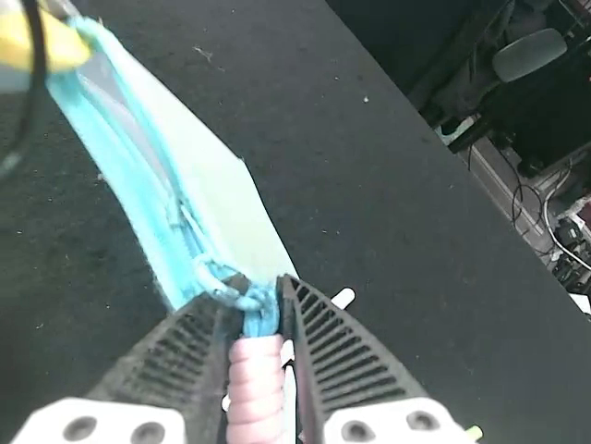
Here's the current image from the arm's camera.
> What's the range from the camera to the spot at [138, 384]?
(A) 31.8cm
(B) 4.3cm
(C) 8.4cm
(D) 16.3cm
(C) 8.4cm
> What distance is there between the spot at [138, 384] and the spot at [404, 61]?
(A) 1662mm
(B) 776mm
(B) 776mm
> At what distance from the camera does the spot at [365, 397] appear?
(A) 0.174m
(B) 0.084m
(B) 0.084m
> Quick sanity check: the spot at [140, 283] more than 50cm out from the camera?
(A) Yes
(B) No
(B) No
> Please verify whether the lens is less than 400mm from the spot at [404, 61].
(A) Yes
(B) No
(B) No
